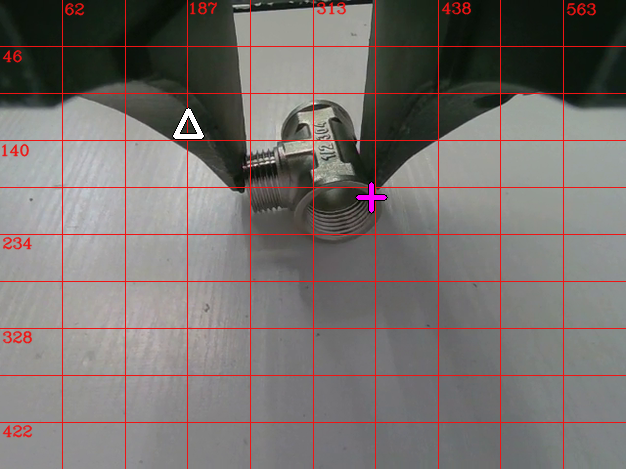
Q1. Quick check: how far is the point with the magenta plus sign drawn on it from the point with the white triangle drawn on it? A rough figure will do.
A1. ~6 cm

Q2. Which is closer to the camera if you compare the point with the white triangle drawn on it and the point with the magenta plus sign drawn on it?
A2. the point with the white triangle drawn on it

